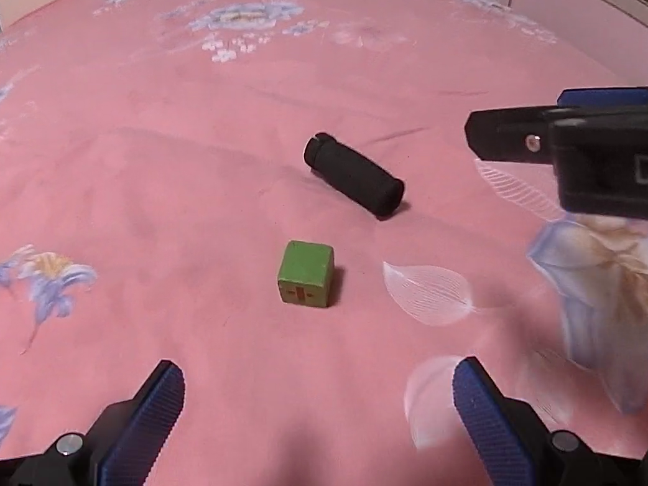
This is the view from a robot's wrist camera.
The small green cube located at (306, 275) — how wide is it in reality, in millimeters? It measures about 33 millimeters.
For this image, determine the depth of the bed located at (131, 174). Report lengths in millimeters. Around 317 millimeters.
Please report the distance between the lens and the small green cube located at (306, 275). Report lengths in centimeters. Close to 22.3 centimeters.
